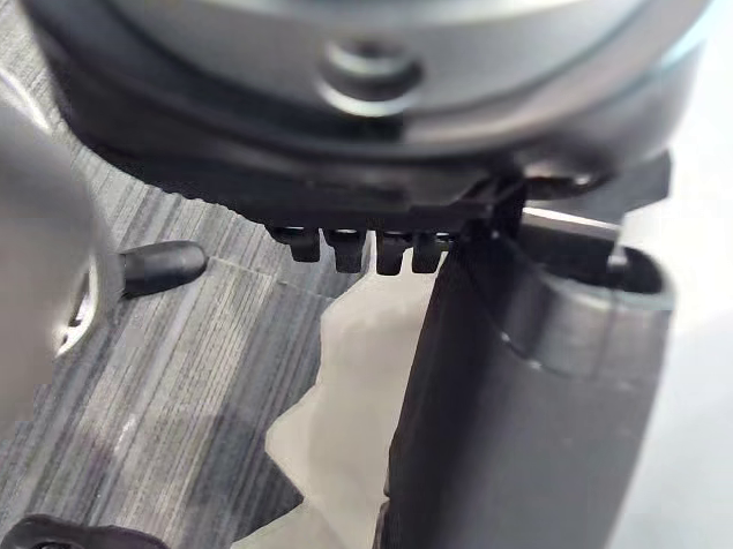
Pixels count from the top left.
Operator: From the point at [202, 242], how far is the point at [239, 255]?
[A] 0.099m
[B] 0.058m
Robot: [B] 0.058m
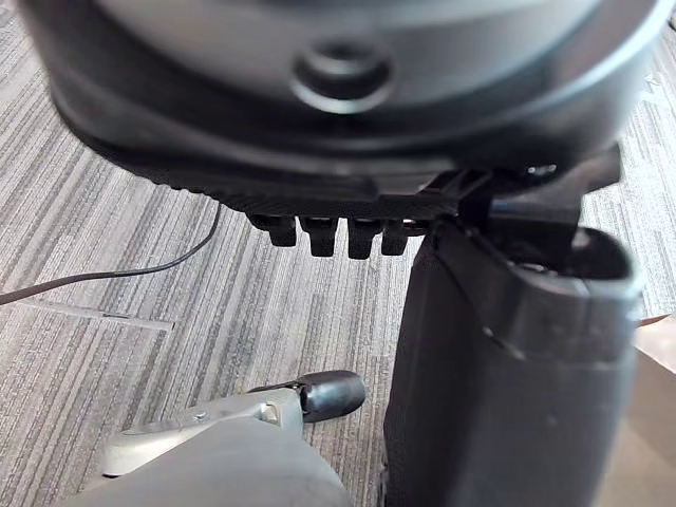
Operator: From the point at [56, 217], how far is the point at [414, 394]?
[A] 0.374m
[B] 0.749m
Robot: [B] 0.749m
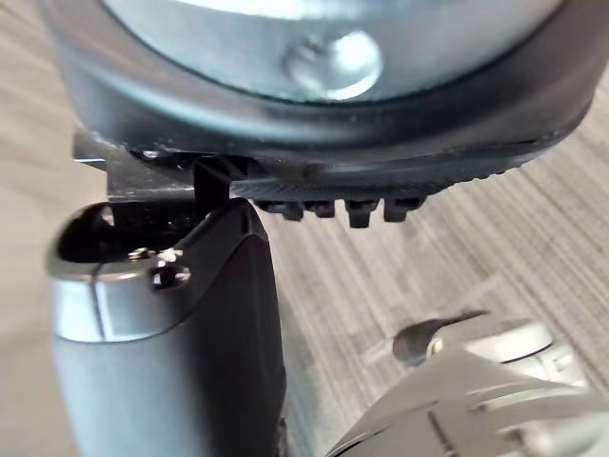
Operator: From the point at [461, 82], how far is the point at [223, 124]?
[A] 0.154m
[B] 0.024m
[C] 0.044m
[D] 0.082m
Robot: [C] 0.044m
